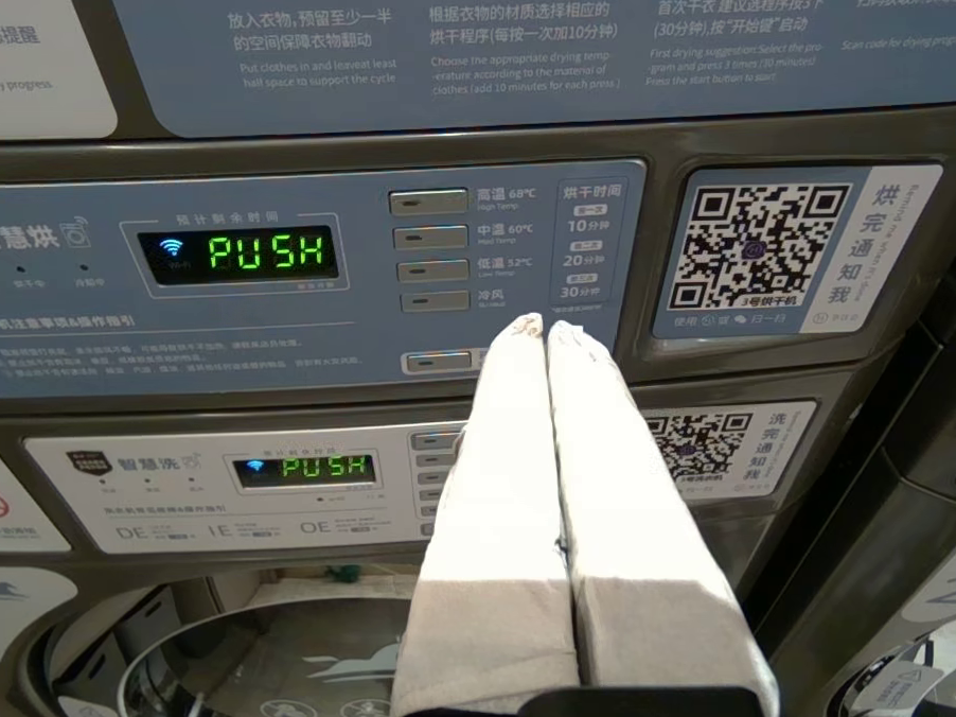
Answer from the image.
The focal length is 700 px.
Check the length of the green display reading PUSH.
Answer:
6.9 cm
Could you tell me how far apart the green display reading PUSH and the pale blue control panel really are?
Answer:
6.0 cm
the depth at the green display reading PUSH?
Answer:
25.5 cm
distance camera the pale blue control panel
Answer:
26.3 cm
